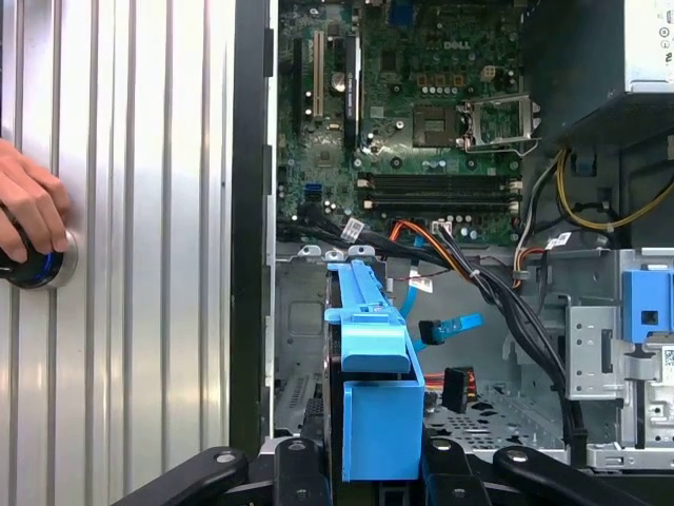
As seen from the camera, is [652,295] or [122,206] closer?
[652,295]

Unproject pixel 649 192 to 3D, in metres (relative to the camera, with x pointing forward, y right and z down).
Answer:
(0.385, 0.294, -0.061)

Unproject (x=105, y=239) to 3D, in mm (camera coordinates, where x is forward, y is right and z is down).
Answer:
(435, -240, -19)

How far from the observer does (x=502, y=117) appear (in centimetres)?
41.7

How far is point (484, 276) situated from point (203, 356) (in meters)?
0.288

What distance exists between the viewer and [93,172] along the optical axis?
0.437 metres

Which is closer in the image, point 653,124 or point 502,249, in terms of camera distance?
point 653,124

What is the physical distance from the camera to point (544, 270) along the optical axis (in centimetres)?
34.7

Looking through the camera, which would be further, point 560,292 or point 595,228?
point 595,228

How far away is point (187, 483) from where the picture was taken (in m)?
0.095

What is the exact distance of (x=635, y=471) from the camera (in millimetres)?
264

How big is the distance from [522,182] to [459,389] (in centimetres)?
26.3

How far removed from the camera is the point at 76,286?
43.3cm

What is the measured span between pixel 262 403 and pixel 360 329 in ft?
0.562

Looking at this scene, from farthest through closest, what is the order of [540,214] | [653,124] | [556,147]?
[540,214], [556,147], [653,124]

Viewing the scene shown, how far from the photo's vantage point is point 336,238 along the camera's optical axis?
0.355 m

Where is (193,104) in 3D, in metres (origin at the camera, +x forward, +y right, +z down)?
(0.439, -0.149, -0.161)

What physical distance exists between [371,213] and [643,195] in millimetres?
259

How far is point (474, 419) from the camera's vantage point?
0.349 metres

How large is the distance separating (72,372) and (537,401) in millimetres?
463

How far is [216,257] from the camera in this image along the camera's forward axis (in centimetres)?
43.5

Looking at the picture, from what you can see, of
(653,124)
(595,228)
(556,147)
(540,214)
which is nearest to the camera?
(653,124)

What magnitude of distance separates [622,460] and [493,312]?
0.183 meters
